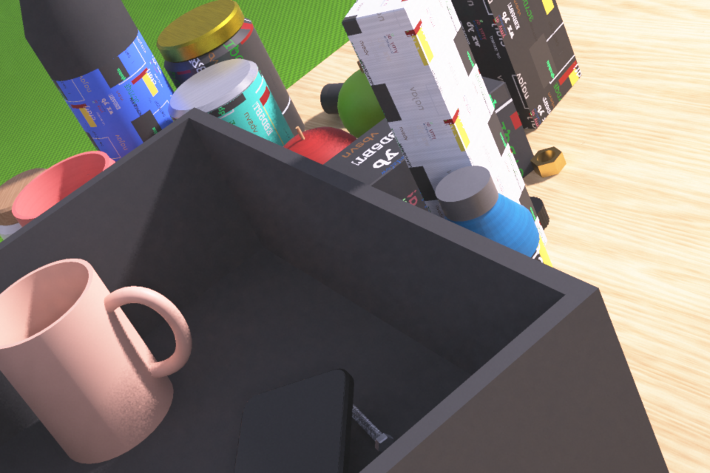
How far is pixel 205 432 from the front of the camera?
68.7 centimetres

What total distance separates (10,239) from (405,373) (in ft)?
0.90

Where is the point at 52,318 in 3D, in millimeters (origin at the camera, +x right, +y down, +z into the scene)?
(-196, 54, 734)

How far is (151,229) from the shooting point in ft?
2.56

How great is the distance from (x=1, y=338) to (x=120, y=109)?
0.727 feet

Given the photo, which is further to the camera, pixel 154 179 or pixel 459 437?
pixel 154 179

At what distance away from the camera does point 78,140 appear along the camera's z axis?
10.902 feet

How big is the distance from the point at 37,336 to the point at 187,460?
0.12 meters

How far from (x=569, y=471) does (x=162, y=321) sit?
39.7 cm

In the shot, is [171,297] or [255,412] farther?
[171,297]

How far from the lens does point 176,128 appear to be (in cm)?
76.9

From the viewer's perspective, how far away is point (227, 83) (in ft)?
2.69

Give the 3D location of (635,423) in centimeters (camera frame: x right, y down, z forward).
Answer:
(12.4, 8.3, 49.8)

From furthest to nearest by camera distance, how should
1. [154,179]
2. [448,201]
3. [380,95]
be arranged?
[154,179] > [380,95] > [448,201]

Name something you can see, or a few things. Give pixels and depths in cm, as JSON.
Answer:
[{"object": "bolt", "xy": [372, 430], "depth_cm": 61.7}, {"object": "mug", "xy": [87, 358], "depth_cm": 67.0}]

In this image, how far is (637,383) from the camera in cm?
57.9

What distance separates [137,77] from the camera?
0.85 meters

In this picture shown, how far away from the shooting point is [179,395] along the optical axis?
0.73 m
